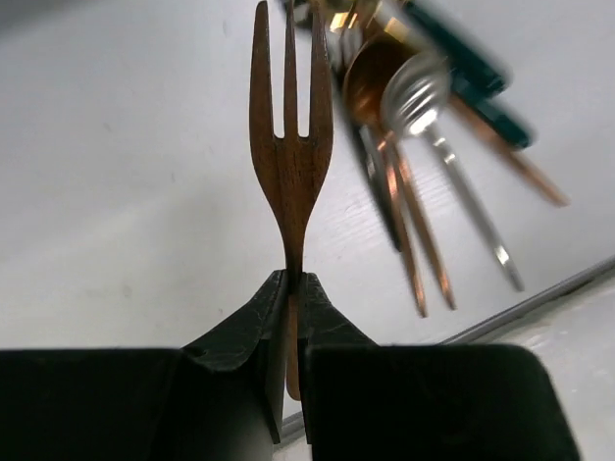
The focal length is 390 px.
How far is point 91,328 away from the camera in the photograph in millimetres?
263

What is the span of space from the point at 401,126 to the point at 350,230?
0.08 m

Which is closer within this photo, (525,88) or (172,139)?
(172,139)

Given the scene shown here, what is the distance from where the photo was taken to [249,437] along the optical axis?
0.07 meters

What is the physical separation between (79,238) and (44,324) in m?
0.07

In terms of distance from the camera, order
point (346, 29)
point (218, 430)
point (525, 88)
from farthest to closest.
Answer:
point (525, 88) > point (346, 29) > point (218, 430)

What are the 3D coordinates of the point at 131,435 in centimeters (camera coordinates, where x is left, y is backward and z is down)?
(1.4, -2.9, 1.6)

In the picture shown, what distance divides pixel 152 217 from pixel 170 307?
0.07m

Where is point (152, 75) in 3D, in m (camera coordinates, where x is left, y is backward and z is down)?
(0.090, -0.223, -0.090)

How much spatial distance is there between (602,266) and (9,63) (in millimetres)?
449

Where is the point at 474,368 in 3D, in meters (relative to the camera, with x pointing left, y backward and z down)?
(-0.014, -0.032, 0.012)

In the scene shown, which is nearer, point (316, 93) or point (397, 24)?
point (316, 93)

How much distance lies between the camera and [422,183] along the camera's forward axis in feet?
0.90

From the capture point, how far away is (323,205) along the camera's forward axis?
10.43 inches

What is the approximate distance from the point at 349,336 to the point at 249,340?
0.070ft

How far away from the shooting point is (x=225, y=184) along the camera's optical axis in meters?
0.25

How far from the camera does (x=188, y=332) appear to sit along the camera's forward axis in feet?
0.91

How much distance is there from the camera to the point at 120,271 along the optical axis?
0.834 feet

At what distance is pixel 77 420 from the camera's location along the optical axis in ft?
0.10

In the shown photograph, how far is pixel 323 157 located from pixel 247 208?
0.14 meters

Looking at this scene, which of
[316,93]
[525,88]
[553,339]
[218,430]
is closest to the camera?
[218,430]

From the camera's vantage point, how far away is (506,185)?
0.934 feet
